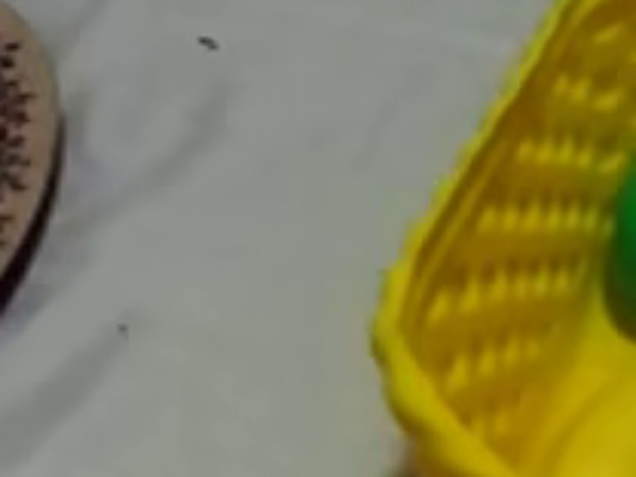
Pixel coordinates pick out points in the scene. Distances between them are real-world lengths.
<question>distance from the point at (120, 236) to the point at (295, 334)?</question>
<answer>Roughly 7.3 centimetres.</answer>
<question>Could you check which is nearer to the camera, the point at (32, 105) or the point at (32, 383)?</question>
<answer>The point at (32, 383) is closer to the camera.</answer>
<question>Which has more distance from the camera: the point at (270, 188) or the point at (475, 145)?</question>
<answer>The point at (270, 188) is further away.</answer>
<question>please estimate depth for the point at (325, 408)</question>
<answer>34.2 centimetres or so.</answer>
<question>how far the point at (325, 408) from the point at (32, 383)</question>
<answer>Best guess: 9.0 centimetres.</answer>
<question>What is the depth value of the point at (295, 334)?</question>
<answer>36.3 centimetres from the camera.</answer>
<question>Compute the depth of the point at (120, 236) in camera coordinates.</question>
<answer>It's roughly 39.5 centimetres from the lens.</answer>
